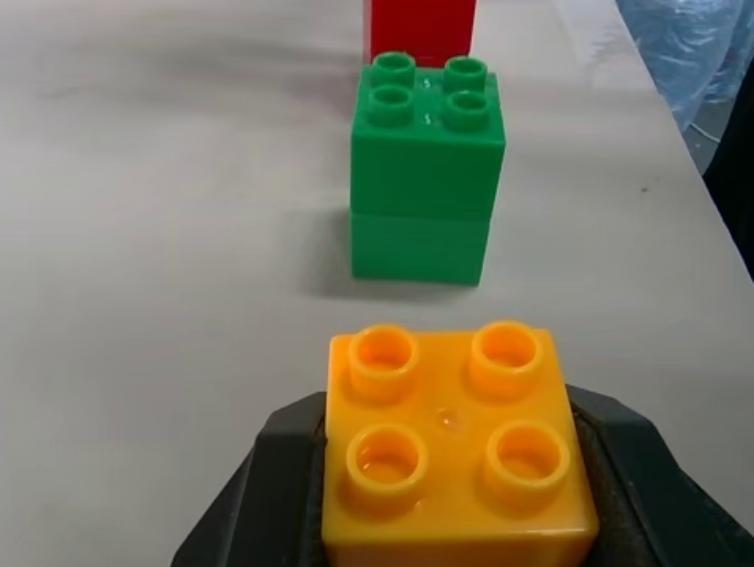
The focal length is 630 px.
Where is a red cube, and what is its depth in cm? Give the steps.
Position in the image: (420, 27)
Opposite edges: (369, 32), (472, 32)
Size in pixels = 472 - 369 = 103 px
True size ≈ 3.0 cm
Depth = focal length × true size / size in pixels = 630 × 3.0 / 103 = 18.3 cm
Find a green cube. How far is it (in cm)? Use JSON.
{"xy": [426, 172], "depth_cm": 12.8}
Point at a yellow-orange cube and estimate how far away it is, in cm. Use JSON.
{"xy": [448, 479], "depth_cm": 7.4}
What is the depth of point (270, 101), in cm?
20.3
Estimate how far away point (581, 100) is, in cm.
21.4
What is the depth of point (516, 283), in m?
0.150
